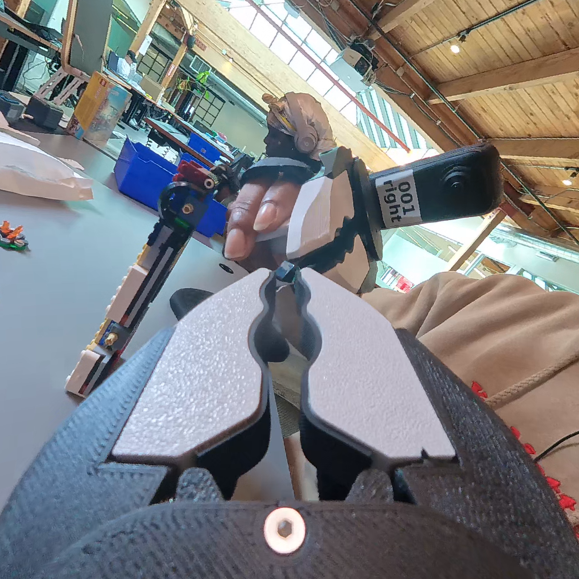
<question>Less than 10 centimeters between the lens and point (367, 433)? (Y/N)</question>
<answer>Y</answer>
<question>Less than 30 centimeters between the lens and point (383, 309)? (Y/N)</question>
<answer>N</answer>
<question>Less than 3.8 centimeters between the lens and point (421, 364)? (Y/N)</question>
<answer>N</answer>
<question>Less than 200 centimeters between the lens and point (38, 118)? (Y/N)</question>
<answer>Y</answer>
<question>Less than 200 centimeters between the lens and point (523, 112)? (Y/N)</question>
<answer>N</answer>
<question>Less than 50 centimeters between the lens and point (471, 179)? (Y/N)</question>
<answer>Y</answer>
